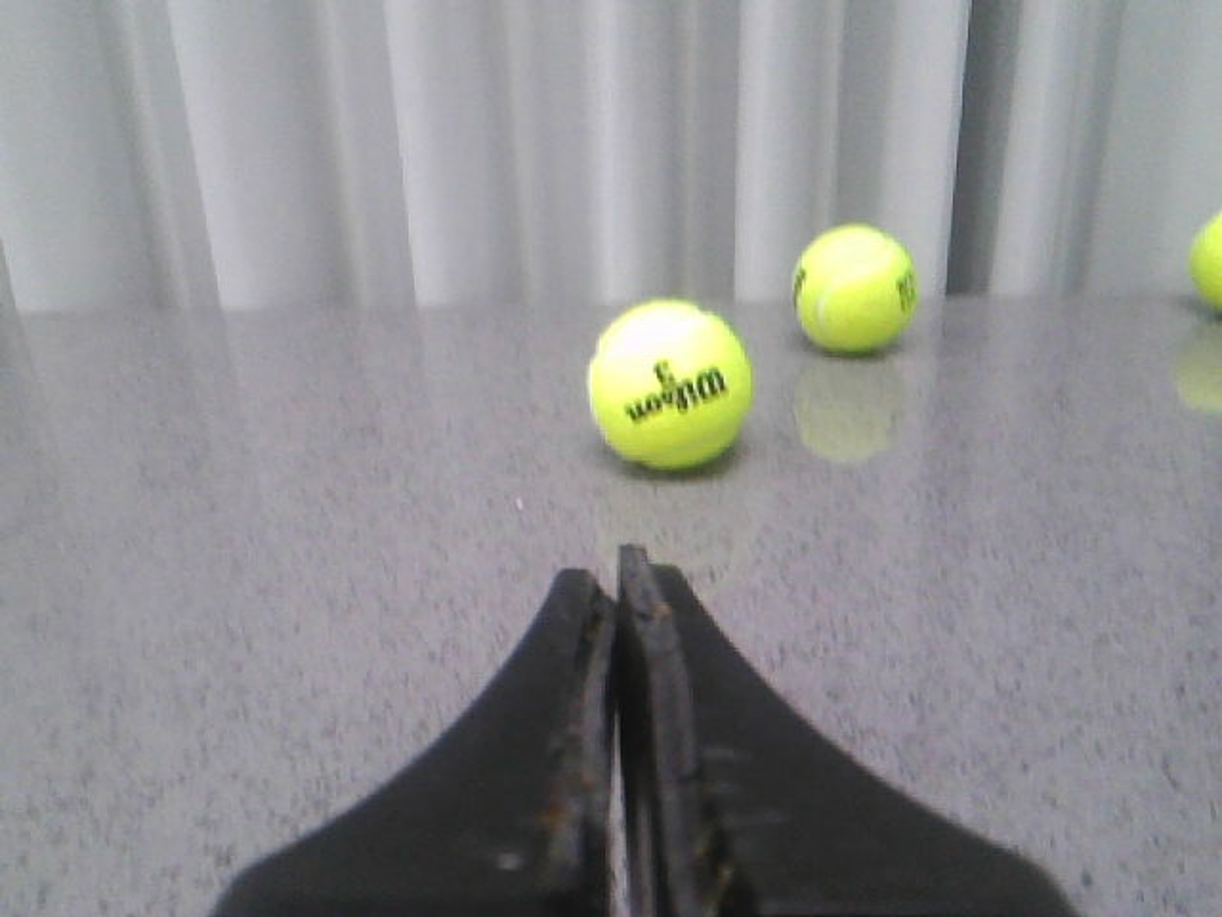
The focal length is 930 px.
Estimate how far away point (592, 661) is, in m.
0.097
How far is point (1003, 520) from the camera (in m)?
0.346
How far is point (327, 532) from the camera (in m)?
0.361
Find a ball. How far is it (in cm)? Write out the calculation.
Pixel: (669, 381)
Edge pixels: (670, 300), (670, 469)
Size in pixels = 469 - 300 = 169 px
True size ≈ 7.0 cm
Depth = focal length · true size / size in pixels = 930 · 7.0 / 169 = 38.5 cm
